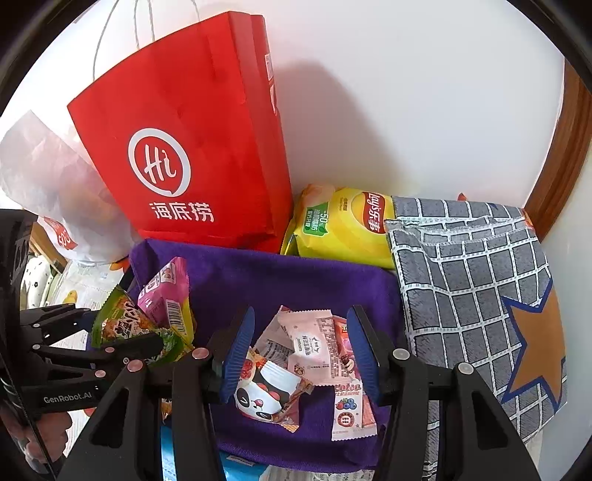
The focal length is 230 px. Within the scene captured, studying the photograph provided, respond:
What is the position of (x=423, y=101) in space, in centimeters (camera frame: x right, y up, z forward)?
(15.4, 18.8, 20.9)

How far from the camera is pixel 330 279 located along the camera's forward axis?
24.3cm

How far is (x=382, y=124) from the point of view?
24.6 cm

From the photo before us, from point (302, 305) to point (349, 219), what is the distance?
11.6 cm

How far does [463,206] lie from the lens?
0.24 m

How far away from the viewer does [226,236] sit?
0.827ft

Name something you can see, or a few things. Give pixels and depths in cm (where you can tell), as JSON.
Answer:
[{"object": "green packet", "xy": [125, 326], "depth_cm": 13.5}, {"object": "grey checked fabric bin", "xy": [473, 281], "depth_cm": 21.4}, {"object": "pink packets", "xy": [314, 340], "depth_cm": 18.4}, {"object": "red paper bag", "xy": [192, 155], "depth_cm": 17.2}, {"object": "panda packet", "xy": [262, 396], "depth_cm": 13.4}, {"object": "white plastic bag", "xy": [48, 185]}]

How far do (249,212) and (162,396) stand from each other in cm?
18.4

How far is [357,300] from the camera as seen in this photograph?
0.23 metres

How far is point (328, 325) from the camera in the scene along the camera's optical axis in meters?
0.20

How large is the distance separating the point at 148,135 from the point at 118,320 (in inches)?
6.45

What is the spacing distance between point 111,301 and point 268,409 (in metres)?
0.16

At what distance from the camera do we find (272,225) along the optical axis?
0.785 ft

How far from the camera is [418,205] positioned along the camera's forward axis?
254mm

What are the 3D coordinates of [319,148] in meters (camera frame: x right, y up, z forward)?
(0.026, 0.139, 0.284)

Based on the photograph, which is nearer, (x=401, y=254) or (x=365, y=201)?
(x=401, y=254)

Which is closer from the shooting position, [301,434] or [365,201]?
[301,434]

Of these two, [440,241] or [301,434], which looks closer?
[301,434]
